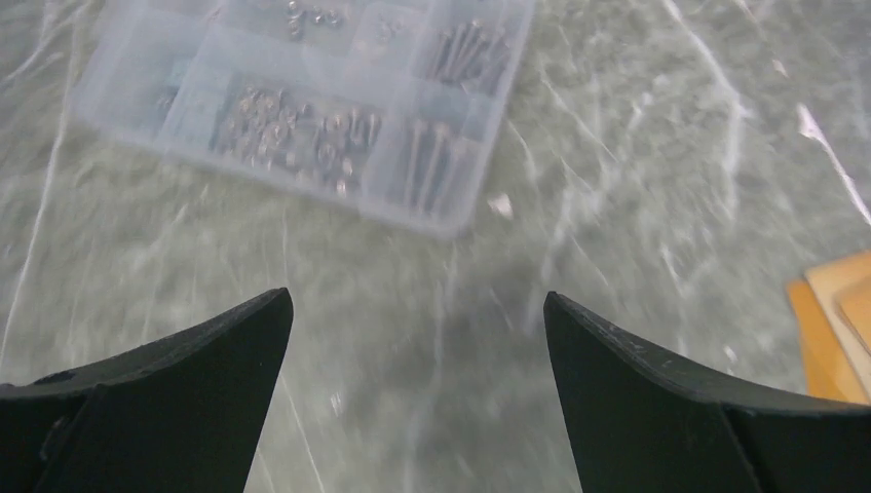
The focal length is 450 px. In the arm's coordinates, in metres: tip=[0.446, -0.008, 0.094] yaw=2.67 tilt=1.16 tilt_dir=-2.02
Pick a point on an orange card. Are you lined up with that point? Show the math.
Orange card: at (833, 382)
Where the gripper would land, going straight down: (429, 325)
Gap right in the picture: about 0.198 m
Gap up in the picture: about -0.027 m
Picture right, in the arm's axes = (cos(yaw), sin(yaw)) = (cos(2.67), sin(2.67)) = (-0.891, 0.454)
Picture up, in the arm's axes = (-sin(yaw), cos(yaw)) = (-0.454, -0.891)
Move = gap right * picture right + gap up * picture up = 0.198 * (-0.891, 0.454) + (-0.027) * (-0.454, -0.891) = (-0.164, 0.114) m
Goal = tip + move = (0.446, -0.008) + (-0.164, 0.114) = (0.282, 0.106) m
Distance to move = sqrt((-0.164)^2 + 0.114^2) = 0.200 m
Lined up (within 0.02 m)? 0.200 >= 0.02, so no
